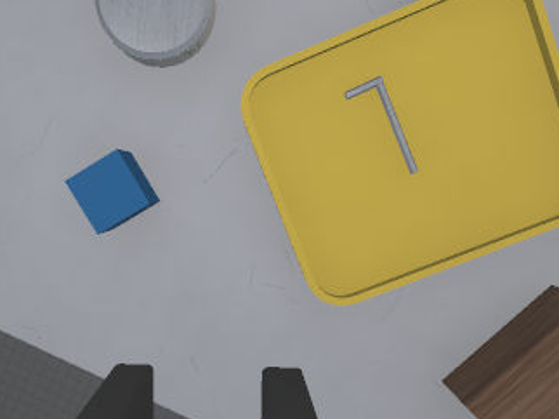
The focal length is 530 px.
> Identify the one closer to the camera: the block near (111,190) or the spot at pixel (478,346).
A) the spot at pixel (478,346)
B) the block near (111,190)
B)
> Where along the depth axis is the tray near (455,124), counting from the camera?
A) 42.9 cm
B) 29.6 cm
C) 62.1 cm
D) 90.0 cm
A)
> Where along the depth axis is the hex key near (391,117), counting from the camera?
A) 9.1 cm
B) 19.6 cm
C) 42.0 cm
C)
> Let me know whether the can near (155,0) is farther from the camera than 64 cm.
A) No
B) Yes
A)
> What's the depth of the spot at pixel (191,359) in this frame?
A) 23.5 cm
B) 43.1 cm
B)
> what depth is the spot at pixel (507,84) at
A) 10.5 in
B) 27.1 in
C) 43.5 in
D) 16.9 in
D)
